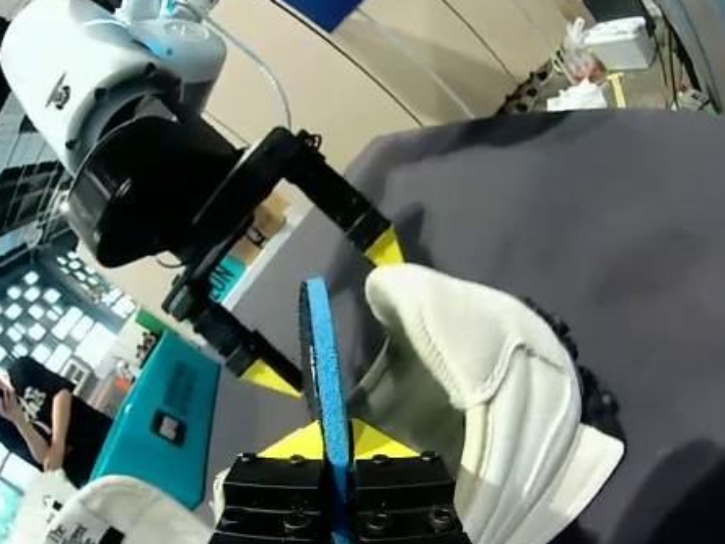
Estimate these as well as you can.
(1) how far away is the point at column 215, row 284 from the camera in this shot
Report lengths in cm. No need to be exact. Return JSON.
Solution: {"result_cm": 152}
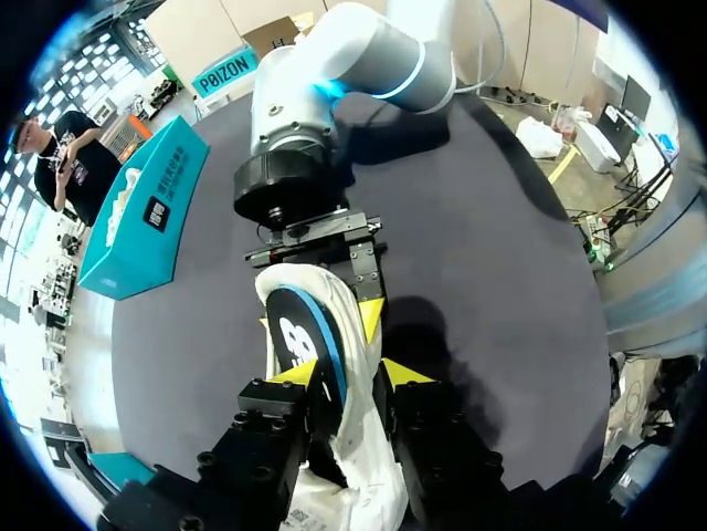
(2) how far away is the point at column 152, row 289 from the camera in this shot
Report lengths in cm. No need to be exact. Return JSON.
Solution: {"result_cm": 34}
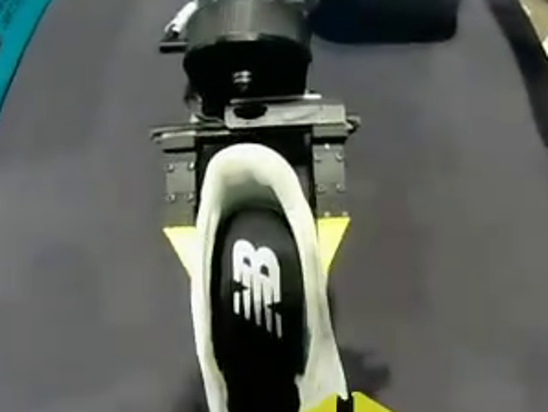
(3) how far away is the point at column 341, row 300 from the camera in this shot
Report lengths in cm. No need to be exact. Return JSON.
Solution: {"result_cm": 27}
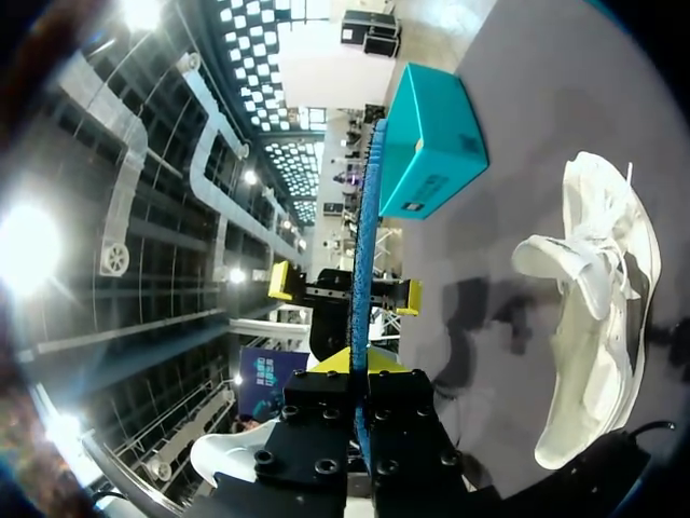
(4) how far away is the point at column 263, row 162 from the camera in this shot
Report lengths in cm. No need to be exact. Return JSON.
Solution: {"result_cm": 703}
